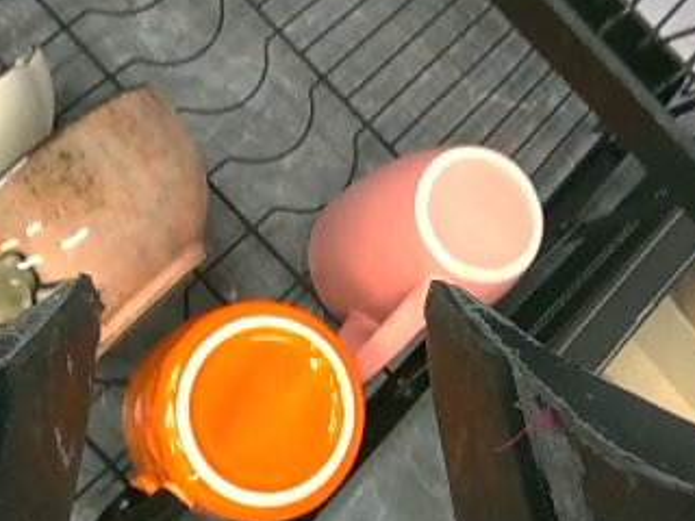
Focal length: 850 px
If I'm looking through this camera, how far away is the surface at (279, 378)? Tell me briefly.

The surface at (279, 378) appears at a camera distance of 330mm.

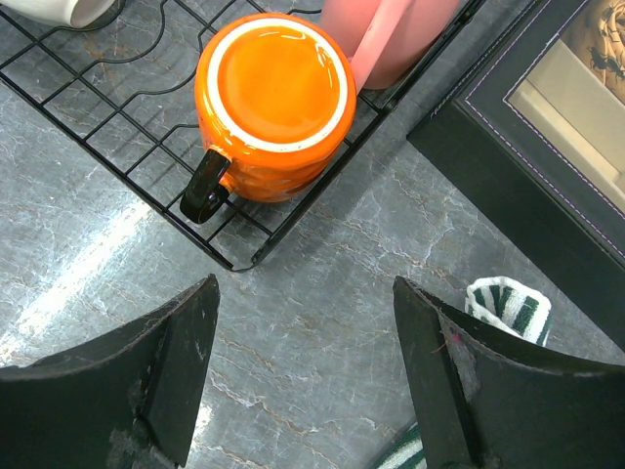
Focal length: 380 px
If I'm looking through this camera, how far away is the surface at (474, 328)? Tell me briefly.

The surface at (474, 328) appears at a camera distance of 94mm.

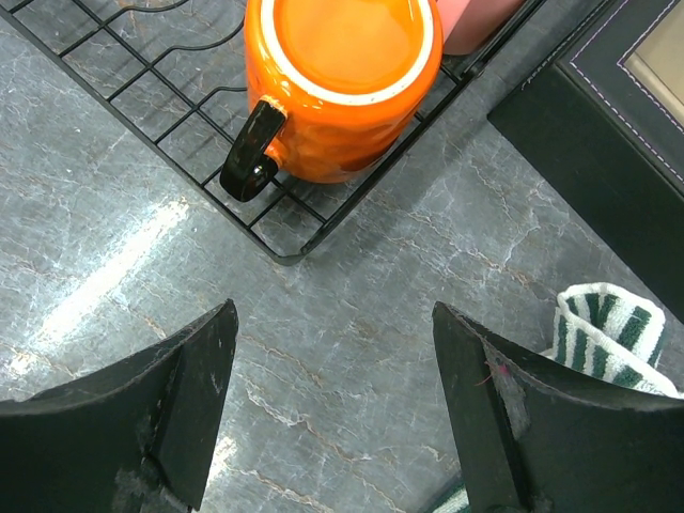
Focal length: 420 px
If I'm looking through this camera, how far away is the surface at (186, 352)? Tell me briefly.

The surface at (186, 352) appears at a camera distance of 101mm.

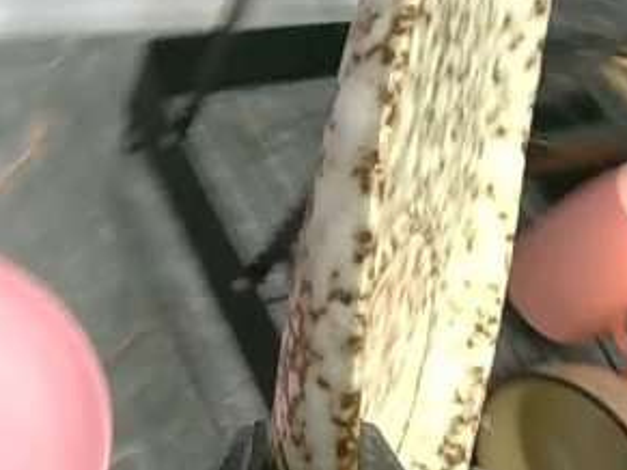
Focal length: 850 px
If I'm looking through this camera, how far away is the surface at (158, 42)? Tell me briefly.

The surface at (158, 42) appears at a camera distance of 485mm.

